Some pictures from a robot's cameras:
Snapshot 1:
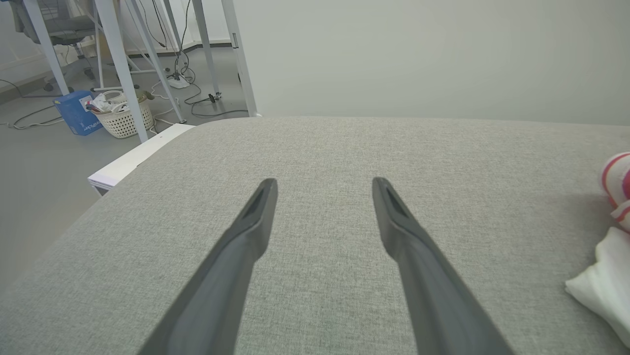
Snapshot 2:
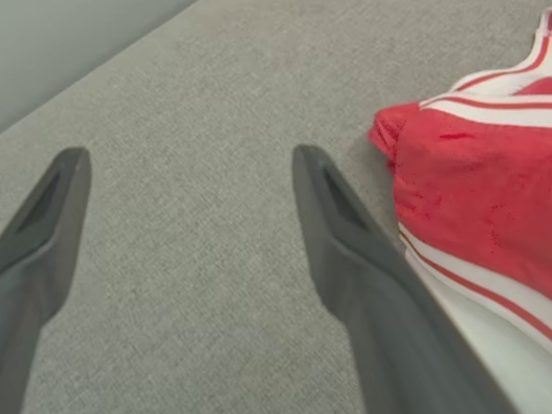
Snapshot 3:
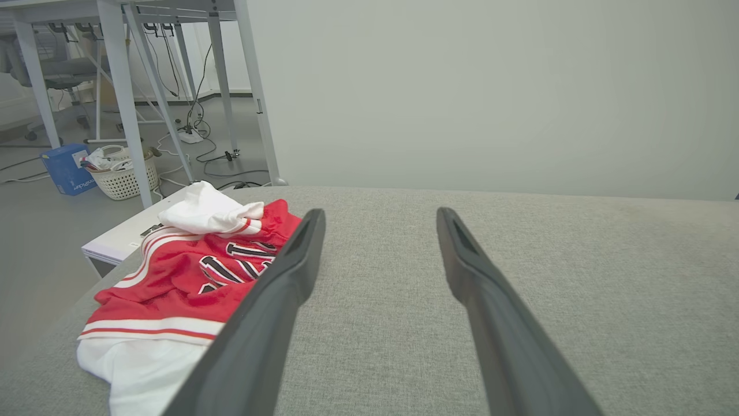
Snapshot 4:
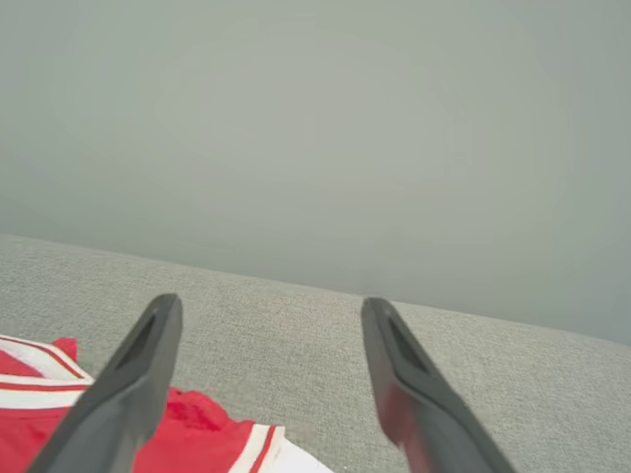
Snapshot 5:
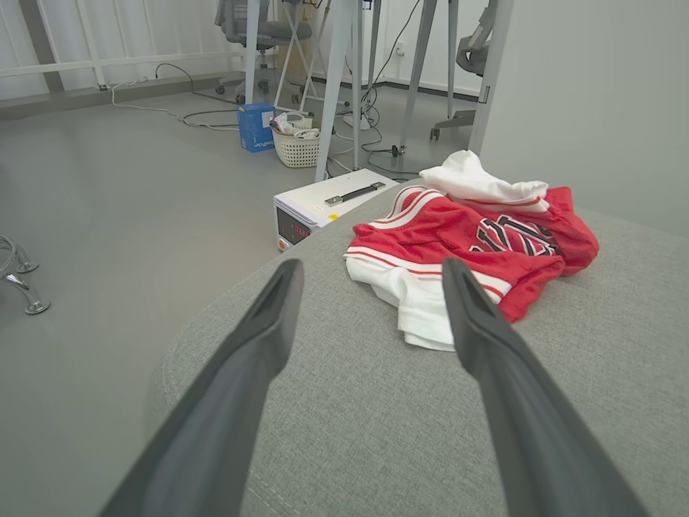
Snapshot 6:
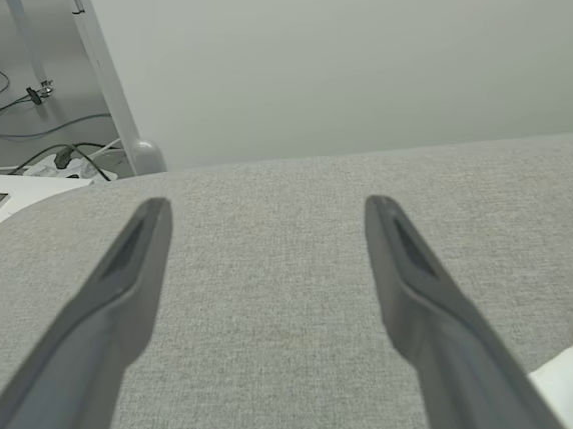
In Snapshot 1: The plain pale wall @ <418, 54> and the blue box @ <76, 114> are 162 cm apart.
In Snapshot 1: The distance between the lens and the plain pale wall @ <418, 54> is 52 cm.
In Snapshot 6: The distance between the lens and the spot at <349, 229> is 29 cm.
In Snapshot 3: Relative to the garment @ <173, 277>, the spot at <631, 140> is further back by 33 cm.
